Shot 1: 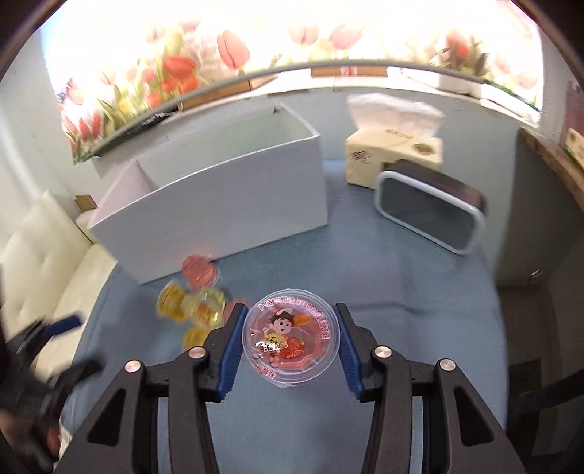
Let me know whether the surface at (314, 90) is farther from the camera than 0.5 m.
no
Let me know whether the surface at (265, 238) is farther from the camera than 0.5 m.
no
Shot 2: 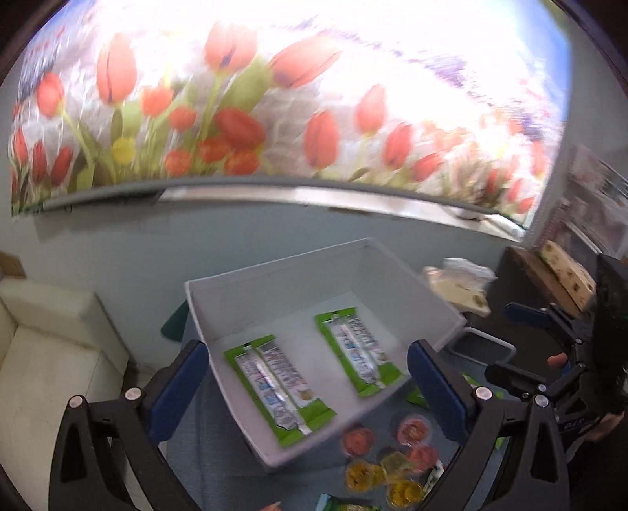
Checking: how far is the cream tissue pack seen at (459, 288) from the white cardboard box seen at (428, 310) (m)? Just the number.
0.124
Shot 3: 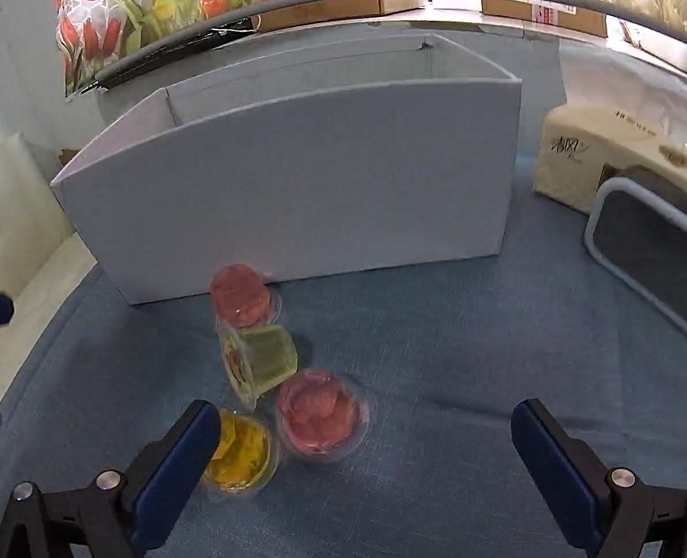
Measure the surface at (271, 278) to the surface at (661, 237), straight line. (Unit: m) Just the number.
0.256
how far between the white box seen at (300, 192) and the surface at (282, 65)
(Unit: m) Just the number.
0.206
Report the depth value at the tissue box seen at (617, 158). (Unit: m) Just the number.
0.190
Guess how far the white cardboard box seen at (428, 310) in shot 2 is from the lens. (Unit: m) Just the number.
0.315
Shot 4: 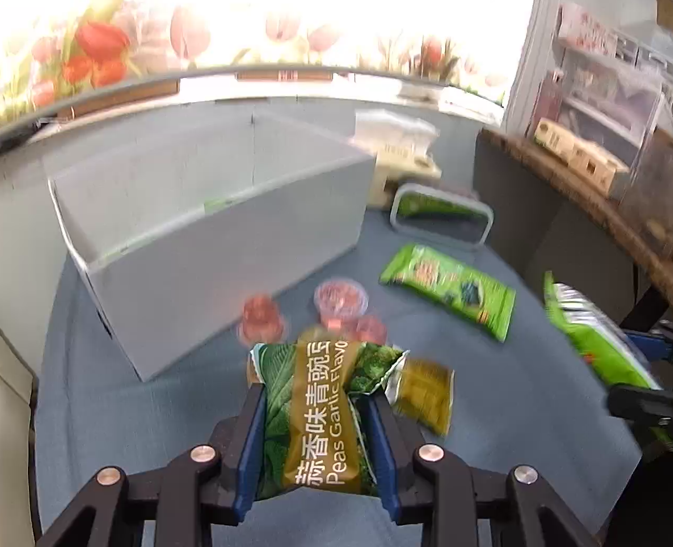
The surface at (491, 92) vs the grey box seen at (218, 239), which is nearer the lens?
grey box seen at (218, 239)
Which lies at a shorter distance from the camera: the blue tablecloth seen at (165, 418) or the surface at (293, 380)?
surface at (293, 380)
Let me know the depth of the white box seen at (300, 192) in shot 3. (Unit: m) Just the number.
0.189
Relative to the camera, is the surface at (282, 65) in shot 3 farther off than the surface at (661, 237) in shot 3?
yes
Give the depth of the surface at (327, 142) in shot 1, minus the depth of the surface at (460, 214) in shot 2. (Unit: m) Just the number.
-0.127
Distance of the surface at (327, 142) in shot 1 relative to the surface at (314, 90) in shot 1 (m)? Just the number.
0.123
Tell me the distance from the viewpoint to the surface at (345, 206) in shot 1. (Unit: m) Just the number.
0.296
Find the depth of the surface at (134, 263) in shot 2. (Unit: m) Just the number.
0.445
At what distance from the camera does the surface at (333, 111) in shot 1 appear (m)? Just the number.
0.392
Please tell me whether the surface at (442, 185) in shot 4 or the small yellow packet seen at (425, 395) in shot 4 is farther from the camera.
surface at (442, 185) in shot 4
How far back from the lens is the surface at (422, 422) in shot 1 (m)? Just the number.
0.117
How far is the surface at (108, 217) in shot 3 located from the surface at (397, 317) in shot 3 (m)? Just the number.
0.193
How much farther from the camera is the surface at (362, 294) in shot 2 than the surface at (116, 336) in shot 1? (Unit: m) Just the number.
0.201
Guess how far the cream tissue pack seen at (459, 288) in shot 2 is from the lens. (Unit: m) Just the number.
0.383
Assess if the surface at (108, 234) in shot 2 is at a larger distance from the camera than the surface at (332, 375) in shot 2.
yes
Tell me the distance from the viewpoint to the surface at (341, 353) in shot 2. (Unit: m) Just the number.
0.323
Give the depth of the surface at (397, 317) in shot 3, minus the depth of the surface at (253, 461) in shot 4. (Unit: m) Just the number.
0.126
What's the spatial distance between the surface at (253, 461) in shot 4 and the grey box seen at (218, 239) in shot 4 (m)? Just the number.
0.167
